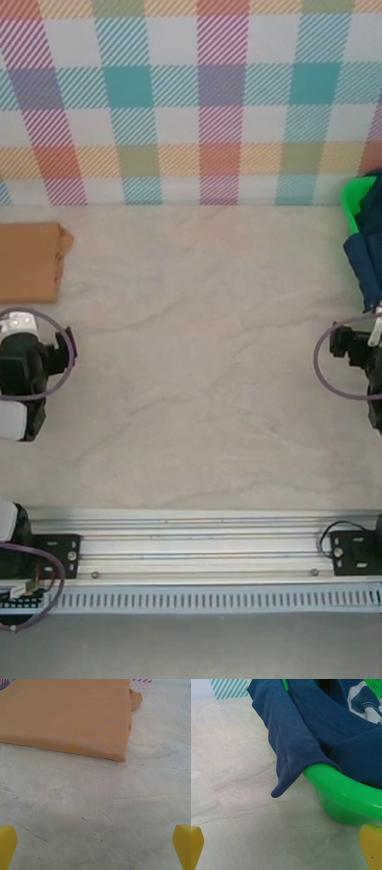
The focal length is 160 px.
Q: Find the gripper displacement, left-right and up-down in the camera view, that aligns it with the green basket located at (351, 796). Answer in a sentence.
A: The in-plane displacement between the gripper axis and the green basket located at (351, 796) amounts to 3.5 centimeters to the right and 2.9 centimeters up.
